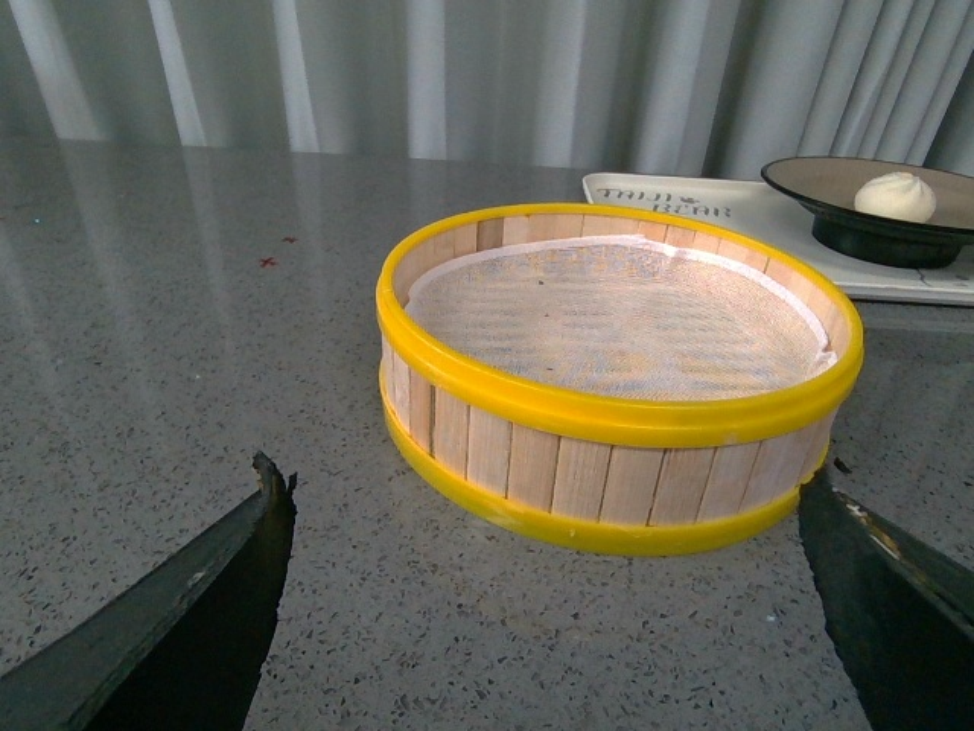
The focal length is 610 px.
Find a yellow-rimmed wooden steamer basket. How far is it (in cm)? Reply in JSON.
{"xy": [569, 468], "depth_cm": 21.2}
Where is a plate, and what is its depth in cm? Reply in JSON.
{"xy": [824, 183], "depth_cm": 54.6}
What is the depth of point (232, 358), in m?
0.334
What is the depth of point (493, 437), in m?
0.218
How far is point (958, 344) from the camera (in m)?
0.390
